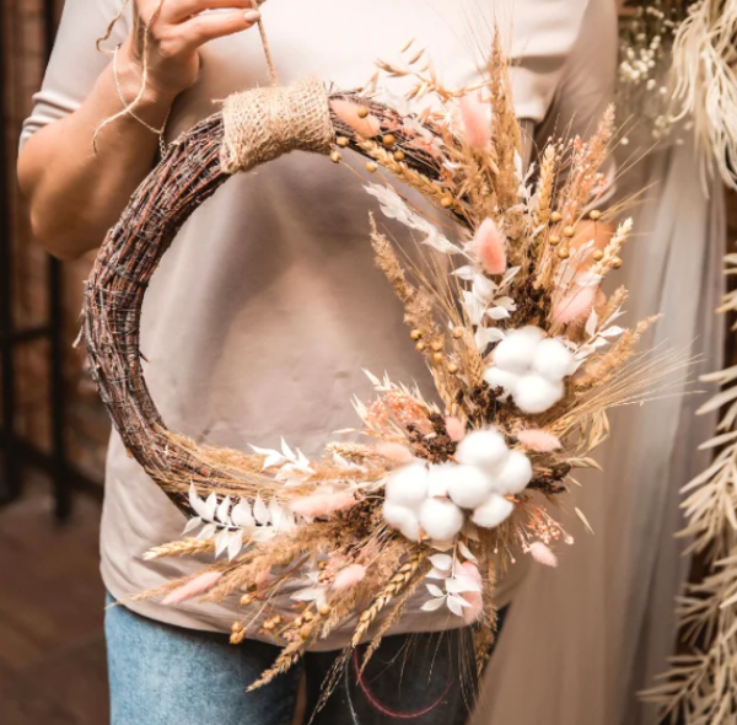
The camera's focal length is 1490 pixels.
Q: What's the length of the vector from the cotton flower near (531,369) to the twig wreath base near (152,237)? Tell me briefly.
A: Straight line: 0.34 meters.
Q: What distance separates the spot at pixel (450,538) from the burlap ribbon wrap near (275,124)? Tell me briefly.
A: Around 0.37 meters.
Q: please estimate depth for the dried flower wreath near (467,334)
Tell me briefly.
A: Somewhere near 1.19 meters.
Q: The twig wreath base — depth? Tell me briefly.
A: Depth: 1.26 meters.
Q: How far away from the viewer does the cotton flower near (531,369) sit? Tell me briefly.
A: Roughly 1.17 meters.
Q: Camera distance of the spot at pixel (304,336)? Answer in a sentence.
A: It's roughly 1.35 meters from the lens.
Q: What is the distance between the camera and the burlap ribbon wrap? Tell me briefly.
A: Around 1.23 meters.
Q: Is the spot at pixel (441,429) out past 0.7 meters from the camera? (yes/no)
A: yes
